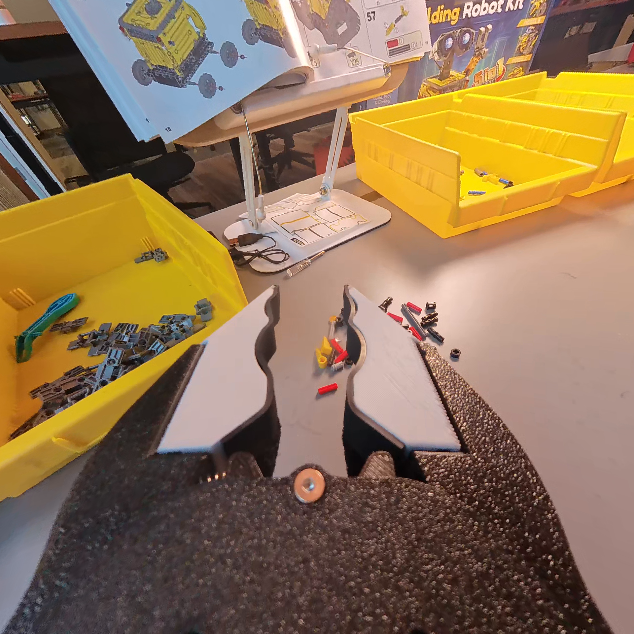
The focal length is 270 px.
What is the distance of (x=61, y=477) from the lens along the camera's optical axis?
0.625ft

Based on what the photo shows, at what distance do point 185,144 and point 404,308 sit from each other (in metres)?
0.250

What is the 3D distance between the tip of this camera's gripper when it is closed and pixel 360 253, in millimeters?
213

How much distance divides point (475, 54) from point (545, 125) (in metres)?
0.243

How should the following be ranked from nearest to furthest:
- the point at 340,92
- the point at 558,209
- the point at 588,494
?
1. the point at 588,494
2. the point at 340,92
3. the point at 558,209

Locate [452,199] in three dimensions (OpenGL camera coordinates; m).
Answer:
(0.153, 0.132, -0.300)

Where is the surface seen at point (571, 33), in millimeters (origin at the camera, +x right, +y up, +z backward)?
(707, 788, -739)

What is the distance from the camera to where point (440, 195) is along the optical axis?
1.040ft

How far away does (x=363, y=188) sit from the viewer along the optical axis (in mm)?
487

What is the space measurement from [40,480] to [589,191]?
676 mm

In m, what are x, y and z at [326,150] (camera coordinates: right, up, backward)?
(0.076, 1.399, -2.229)

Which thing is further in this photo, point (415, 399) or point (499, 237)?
point (499, 237)

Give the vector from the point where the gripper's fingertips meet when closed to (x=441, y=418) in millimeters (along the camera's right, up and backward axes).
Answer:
(33, -41, 83)

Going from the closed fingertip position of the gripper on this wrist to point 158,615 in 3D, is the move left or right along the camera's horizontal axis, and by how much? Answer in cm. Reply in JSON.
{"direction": "left", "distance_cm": 2.2}

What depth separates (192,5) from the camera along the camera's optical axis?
19.6 cm

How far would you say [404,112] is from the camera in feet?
1.566

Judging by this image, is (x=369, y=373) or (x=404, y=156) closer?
(x=369, y=373)

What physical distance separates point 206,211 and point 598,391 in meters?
2.415

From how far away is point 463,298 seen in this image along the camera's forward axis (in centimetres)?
27.1

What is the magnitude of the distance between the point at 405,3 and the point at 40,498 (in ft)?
1.855

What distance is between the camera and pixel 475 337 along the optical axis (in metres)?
0.236

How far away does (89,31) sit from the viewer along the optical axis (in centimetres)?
18.5

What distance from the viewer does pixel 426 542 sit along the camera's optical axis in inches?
1.76

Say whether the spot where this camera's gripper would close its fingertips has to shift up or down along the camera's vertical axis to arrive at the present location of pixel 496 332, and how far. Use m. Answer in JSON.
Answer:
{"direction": "down", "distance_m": 0.028}

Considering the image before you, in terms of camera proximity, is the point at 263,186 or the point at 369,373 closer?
the point at 369,373

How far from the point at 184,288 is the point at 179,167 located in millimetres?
1733

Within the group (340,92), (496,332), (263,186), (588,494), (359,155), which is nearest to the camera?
(588,494)
